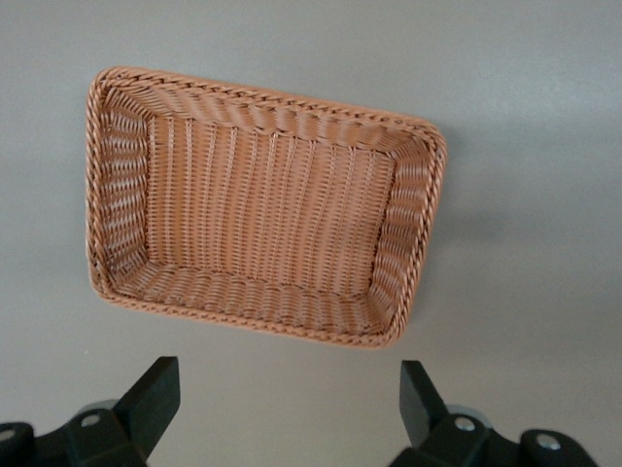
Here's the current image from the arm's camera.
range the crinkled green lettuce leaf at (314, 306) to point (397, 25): Not in view.
